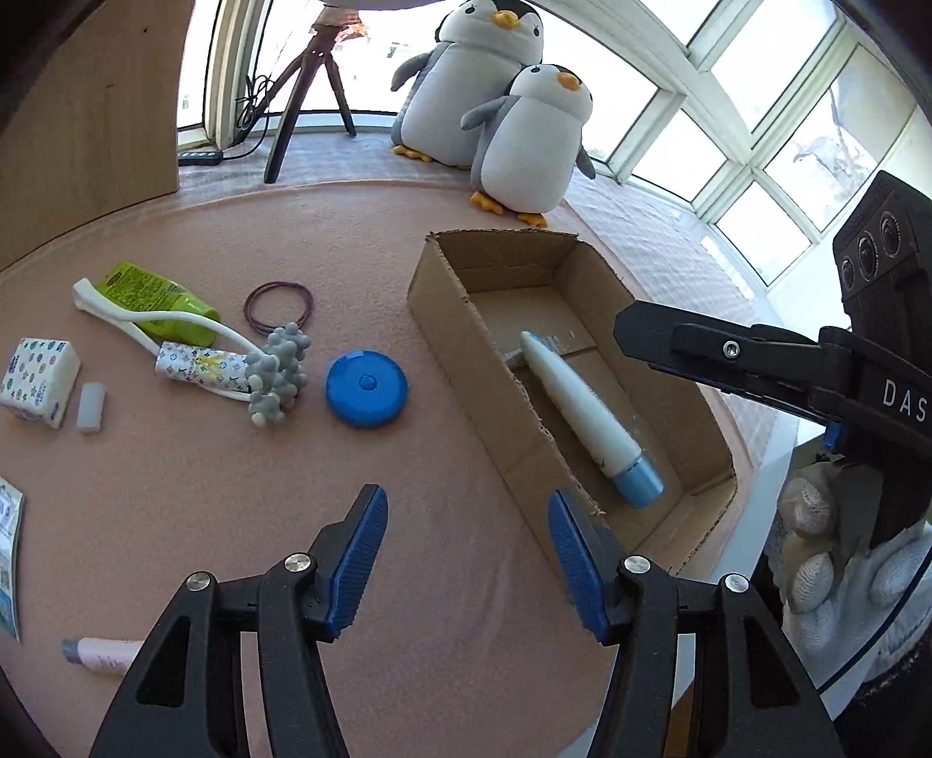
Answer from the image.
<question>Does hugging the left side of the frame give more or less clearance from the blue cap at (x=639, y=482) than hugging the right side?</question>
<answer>more</answer>
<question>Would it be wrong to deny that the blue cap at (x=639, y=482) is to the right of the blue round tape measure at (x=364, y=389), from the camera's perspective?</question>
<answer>yes</answer>
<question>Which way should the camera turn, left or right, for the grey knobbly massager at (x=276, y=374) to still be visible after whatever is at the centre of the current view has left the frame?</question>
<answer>left</answer>
